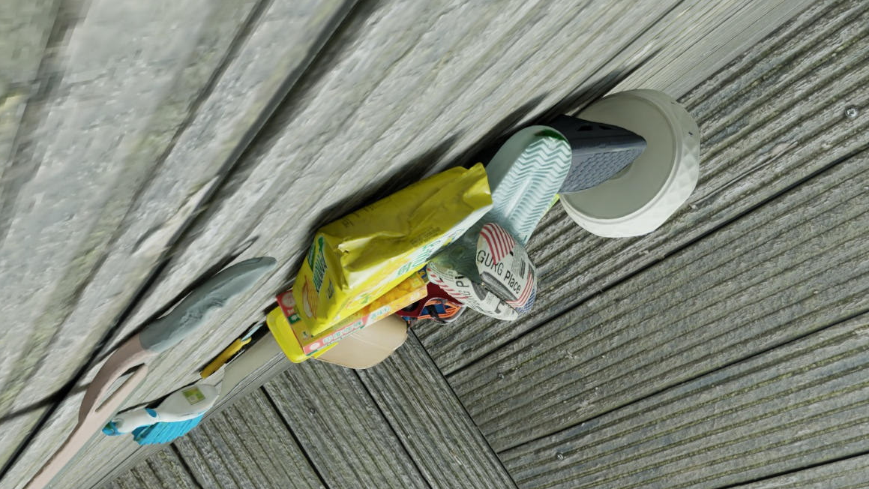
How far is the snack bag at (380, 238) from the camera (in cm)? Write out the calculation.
Endpoints: (294, 300), (487, 179)
Physical size ≈ 21.8 cm
Size in pixels = √((487 − 294)² + (300 − 179)²) = 228 px
Focal length ≈ 690 px
Distance = focal length × physical size ÷ size in pixels = 690 × 21.8 ÷ 228 = 66.0 cm
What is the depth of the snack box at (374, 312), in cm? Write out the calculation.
Endpoints: (281, 349), (424, 269)
Physical size ≈ 18.7 cm
Size in pixels = √((424 − 281)² + (349 − 269)²) = 164 px
Distance = focal length × physical size ÷ size in pixels = 690 × 18.7 ÷ 164 = 78.7 cm
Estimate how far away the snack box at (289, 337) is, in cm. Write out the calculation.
Endpoints: (267, 315), (324, 353)
Physical size ≈ 8.6 cm
Size in pixels = √((324 − 267)² + (353 − 315)²) = 69 px
Distance = focal length × physical size ÷ size in pixels = 690 × 8.6 ÷ 69 = 86.0 cm
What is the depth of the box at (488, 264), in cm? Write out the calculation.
Endpoints: (451, 244), (531, 308)
Physical size ≈ 10.9 cm
Size in pixels = √((531 − 451)² + (308 − 244)²) = 102 px
Distance = focal length × physical size ÷ size in pixels = 690 × 10.9 ÷ 102 = 73.7 cm
